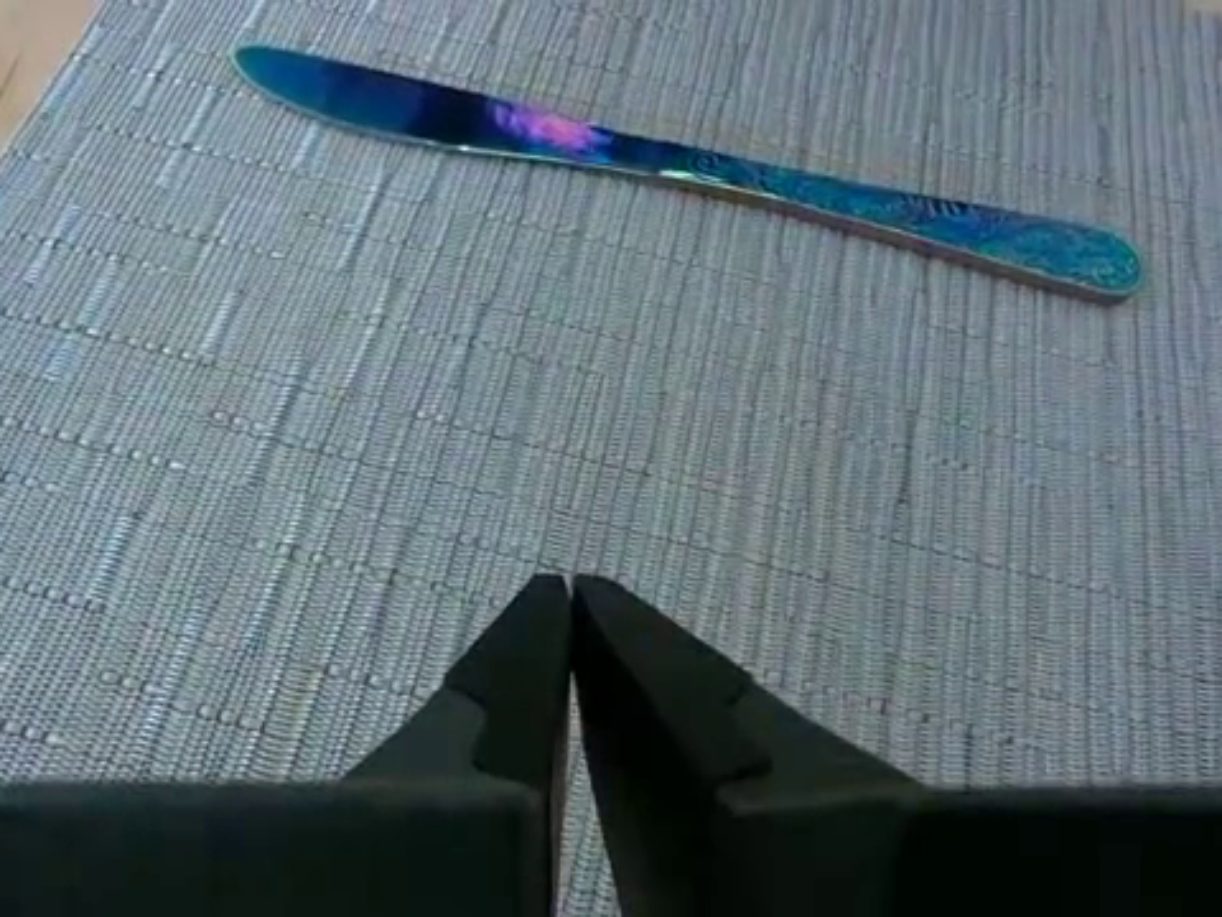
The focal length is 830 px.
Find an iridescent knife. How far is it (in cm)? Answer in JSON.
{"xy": [696, 156], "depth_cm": 21.2}
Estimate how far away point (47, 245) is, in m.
0.195
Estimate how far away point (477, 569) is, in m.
0.169
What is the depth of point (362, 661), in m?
0.160
